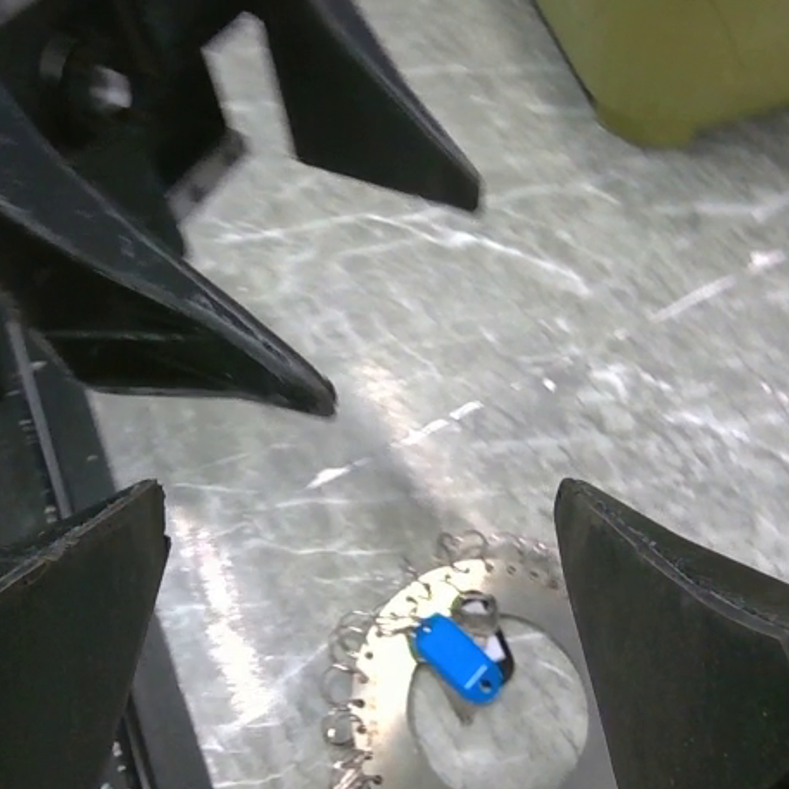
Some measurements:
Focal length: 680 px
the blue key tip-to-tip length:
49 millimetres
width of the blue key in scene:
22 millimetres
lens-to-blue key distance:
329 millimetres
